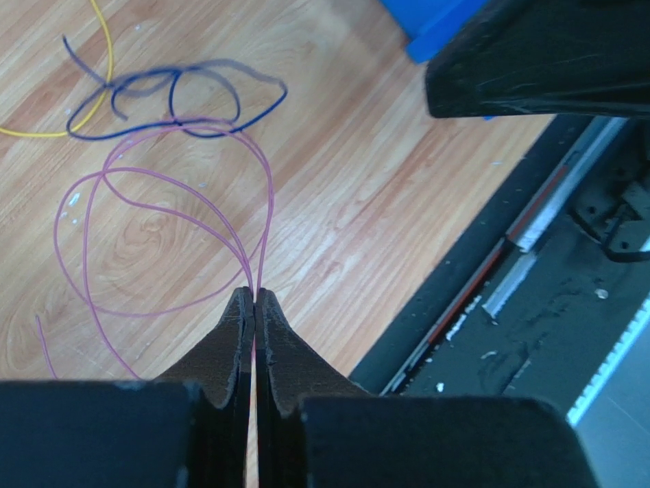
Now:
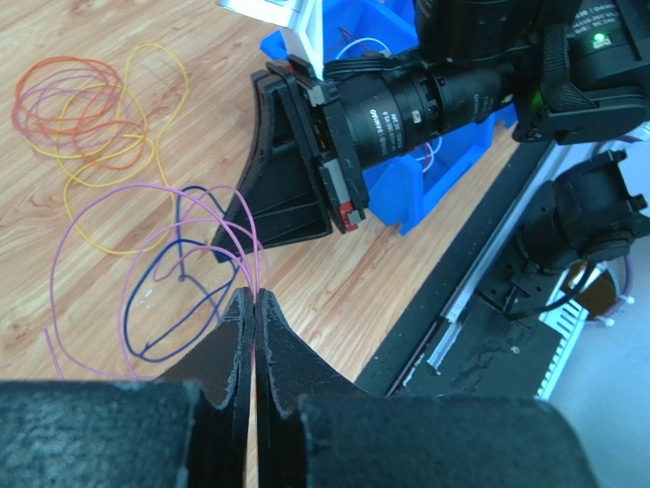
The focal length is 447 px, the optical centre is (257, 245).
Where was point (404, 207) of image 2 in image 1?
hidden
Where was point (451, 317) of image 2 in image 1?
[524, 244]
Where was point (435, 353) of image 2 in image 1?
[495, 295]
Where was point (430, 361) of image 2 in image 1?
[487, 306]
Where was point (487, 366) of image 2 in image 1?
[559, 313]
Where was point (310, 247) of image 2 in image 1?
[336, 128]
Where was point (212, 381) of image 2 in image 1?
on the gripper
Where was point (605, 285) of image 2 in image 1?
out of view
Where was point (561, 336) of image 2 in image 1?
out of view
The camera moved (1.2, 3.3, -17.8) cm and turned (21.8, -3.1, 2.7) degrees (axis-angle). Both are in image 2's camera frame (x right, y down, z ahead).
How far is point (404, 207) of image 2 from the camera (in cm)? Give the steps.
Match in image 1: hidden, so can't triangulate
Depth ≈ 46.7 cm
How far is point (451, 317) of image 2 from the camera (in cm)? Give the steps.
Match in image 1: (524, 244)
Lens distortion: small
Without the rotation = (524, 244) rotated by (-21.8, 3.1, -2.7) degrees = (583, 411)
Shift in x = 583 - 451 = 132 px
Pixels from centre = 583 - 257 = 326 px
Depth = (focal length × move right - pixels from centre × move ahead) / shift = (447 × 1.2 - 326 × (-17.8)) / 132 = (536.4 - (-5802.8)) / 132 = 6339.2 / 132 = 48.0 cm
